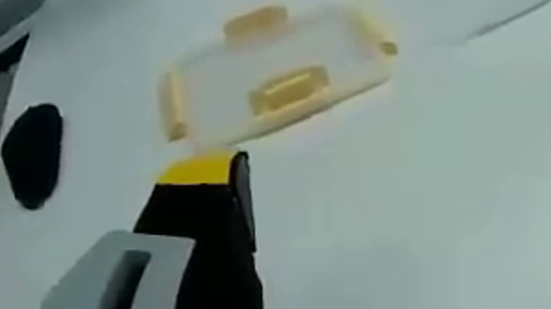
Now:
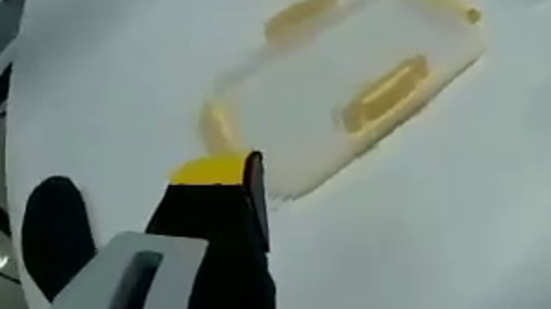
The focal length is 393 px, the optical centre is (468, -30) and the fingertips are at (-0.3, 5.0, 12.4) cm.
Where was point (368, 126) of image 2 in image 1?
[268, 114]
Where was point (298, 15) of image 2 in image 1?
[252, 23]
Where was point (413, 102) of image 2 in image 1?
[310, 104]
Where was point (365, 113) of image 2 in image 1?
[267, 103]
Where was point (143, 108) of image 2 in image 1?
[124, 72]
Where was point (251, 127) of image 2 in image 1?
[198, 101]
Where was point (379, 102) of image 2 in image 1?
[279, 97]
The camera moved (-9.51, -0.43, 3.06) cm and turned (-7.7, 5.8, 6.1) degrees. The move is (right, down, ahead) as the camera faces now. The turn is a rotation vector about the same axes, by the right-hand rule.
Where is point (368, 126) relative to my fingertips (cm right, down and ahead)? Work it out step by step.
Match in image 1: (268, 114)
Lens distortion: too large to triangulate
Depth by eye ≈ 19.9 cm
Right of the camera ≈ -5.5 cm
Down from the camera ≈ 8.6 cm
From the fingertips = (right, down, depth) - fingertips = (-5.5, 8.6, 19.9) - (-0.3, 5.0, 12.4) = (-5.2, 3.6, 7.5) cm
Between the fingers? no
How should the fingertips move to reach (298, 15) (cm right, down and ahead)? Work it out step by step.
Match in image 1: (252, 23)
Lens distortion: too large to triangulate
Depth by eye ≈ 26.0 cm
Right of the camera ≈ -12.1 cm
Down from the camera ≈ 3.2 cm
From the fingertips = (right, down, depth) - fingertips = (-12.1, 3.2, 26.0) - (-0.3, 5.0, 12.4) = (-11.8, -1.8, 13.6) cm
Between the fingers? no
